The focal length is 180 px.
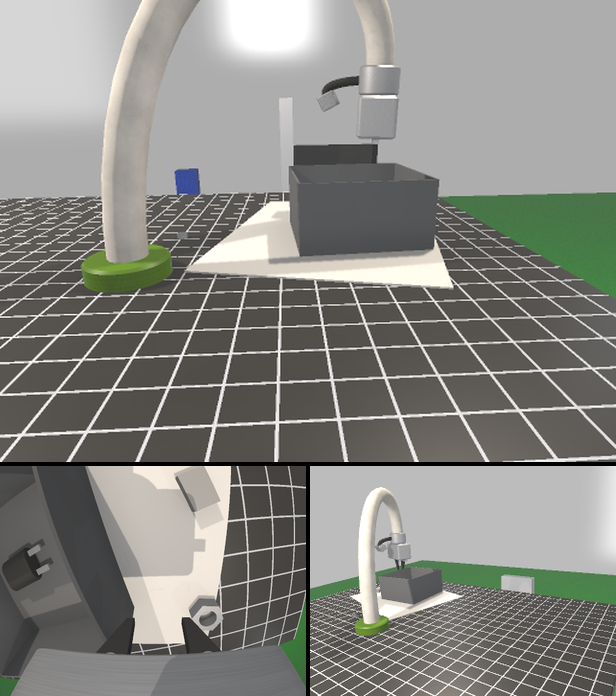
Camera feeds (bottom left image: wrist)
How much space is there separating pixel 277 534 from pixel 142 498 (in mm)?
152

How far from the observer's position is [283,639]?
0.747ft

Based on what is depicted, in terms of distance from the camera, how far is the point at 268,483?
144mm

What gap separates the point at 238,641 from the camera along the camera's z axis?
223 mm

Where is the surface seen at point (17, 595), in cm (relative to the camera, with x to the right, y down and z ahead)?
(-17.5, 1.6, 18.6)

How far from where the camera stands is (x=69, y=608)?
0.193m

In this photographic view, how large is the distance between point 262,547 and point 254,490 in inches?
2.52

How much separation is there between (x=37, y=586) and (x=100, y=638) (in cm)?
10.3

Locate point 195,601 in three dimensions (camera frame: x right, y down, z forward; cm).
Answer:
(4.7, 2.2, 19.4)

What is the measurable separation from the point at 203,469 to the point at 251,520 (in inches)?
2.92

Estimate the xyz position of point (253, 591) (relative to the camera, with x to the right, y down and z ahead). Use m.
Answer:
(0.122, 0.011, 0.193)

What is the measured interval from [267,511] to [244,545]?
4.9cm

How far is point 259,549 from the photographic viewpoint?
173 mm

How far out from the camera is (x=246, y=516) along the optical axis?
0.522 ft

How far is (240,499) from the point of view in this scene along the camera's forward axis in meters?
0.153

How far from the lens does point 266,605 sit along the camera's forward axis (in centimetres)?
20.1

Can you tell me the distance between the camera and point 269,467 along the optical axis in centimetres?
13.6
